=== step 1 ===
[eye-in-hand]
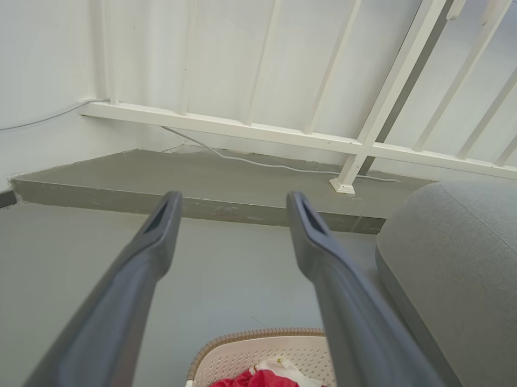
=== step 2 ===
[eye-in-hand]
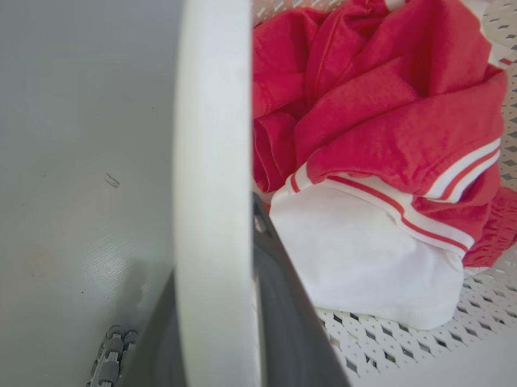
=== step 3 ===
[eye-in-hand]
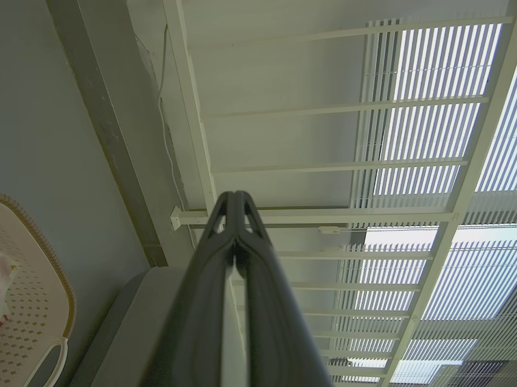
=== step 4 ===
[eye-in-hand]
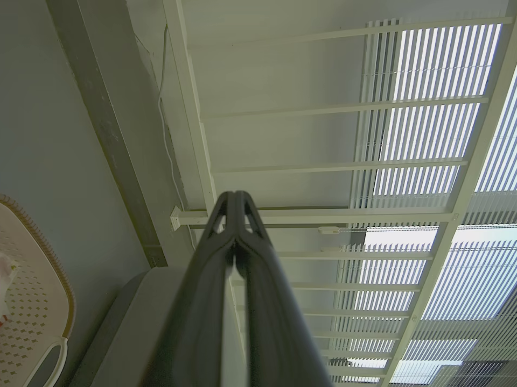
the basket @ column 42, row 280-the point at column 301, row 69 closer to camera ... the basket @ column 42, row 280
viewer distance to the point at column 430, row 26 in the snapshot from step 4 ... 0.747 meters
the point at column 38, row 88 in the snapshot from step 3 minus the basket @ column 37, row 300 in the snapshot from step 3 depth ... 0.087 meters
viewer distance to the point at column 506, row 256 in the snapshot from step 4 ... 1.186 meters
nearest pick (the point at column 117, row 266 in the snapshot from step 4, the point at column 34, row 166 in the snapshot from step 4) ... the point at column 34, row 166 in the snapshot from step 4
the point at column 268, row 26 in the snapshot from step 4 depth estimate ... 0.807 meters
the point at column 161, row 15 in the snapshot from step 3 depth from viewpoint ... 0.734 meters
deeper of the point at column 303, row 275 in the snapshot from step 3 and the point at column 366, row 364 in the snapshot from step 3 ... the point at column 366, row 364 in the snapshot from step 3
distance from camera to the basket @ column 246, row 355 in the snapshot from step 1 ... 0.430 meters
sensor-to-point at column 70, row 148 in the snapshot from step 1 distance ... 0.671 meters
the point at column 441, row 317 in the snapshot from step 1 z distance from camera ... 0.520 meters
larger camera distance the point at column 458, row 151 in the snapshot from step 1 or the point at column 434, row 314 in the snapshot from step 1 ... the point at column 458, row 151 in the snapshot from step 1
